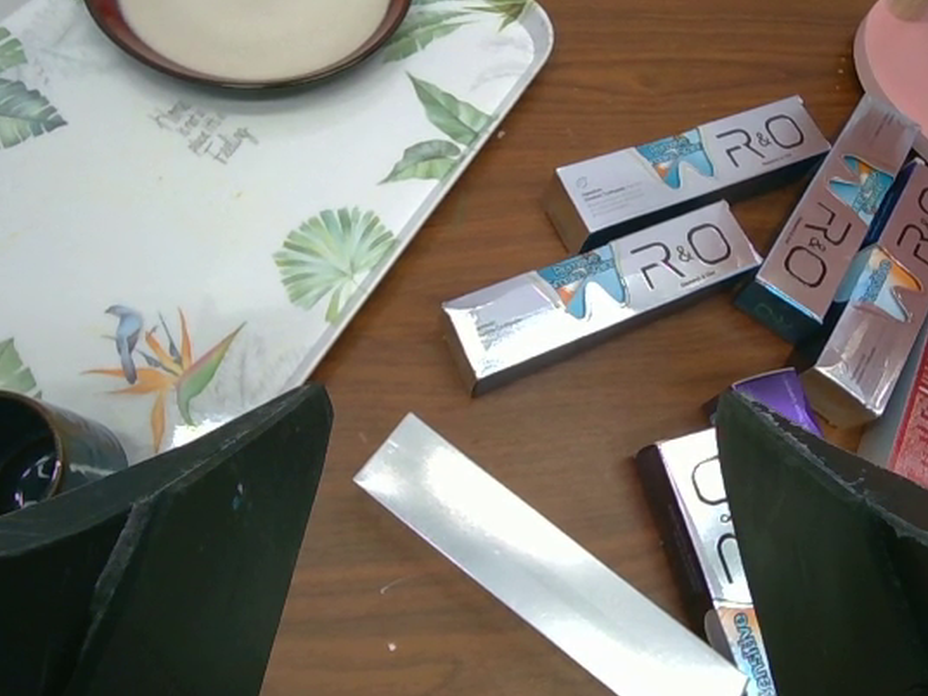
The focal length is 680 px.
The lateral correction needed for the mug at (56, 433) is to the left.
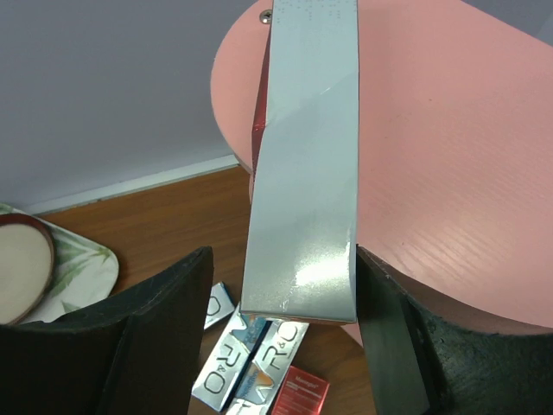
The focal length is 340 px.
The lateral correction needed for the red box at (302, 393) is to the right.
